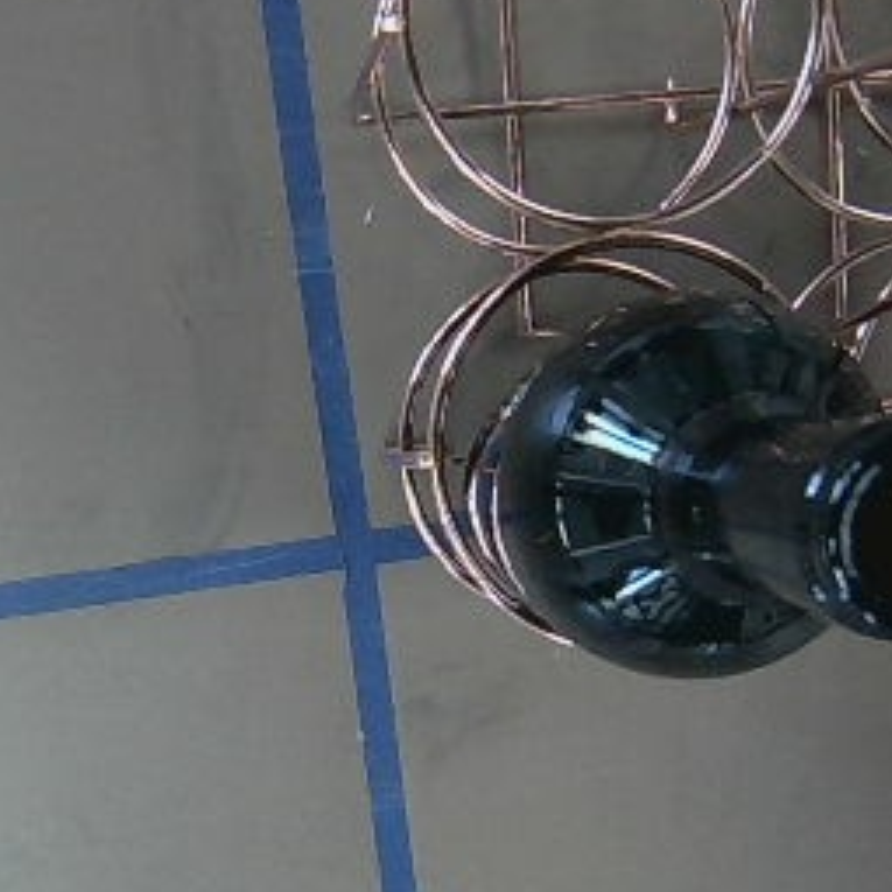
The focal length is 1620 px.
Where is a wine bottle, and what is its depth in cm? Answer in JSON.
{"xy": [708, 491], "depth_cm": 25.3}
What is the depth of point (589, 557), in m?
0.28
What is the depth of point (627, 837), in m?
0.47
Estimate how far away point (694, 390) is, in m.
0.28
